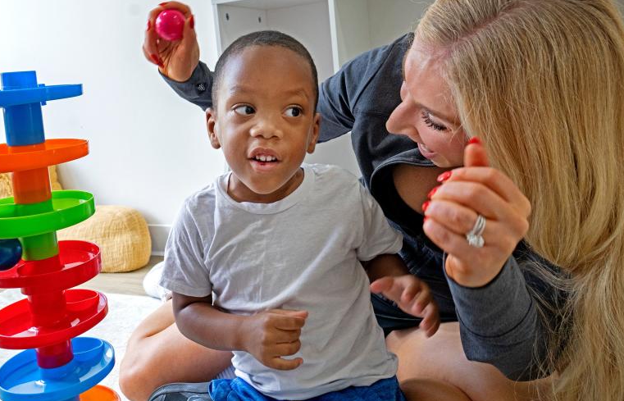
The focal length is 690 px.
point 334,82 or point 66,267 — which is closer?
point 66,267

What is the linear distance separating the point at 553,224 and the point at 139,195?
2113 mm

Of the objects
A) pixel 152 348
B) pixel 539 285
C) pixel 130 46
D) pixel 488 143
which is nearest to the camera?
pixel 488 143

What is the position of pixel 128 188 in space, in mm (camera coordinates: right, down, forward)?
(-739, -50, 2775)

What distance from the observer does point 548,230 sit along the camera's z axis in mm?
899

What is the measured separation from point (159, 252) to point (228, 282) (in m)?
1.81

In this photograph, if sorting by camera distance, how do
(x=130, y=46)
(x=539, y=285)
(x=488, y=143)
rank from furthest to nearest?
(x=130, y=46), (x=539, y=285), (x=488, y=143)

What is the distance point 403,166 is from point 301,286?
28cm

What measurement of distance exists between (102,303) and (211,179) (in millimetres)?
1593

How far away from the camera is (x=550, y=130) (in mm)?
853

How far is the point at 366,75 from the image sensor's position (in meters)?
1.25

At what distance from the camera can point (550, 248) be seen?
92cm

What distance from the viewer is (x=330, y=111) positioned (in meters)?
1.41

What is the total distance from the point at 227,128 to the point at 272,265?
20 cm

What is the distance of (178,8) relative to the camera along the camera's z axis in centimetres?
108

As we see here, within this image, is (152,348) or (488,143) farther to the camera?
(152,348)

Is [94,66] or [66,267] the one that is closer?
[66,267]

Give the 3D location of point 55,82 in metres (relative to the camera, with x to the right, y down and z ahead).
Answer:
(-1.04, -0.48, 2.79)

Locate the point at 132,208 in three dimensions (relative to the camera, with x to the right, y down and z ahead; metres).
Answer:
(-0.70, 0.03, 2.69)

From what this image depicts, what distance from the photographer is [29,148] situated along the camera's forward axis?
879 millimetres

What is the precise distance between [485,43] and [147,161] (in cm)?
203

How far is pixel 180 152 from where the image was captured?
2.62 m

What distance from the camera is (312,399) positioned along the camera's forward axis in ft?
3.21
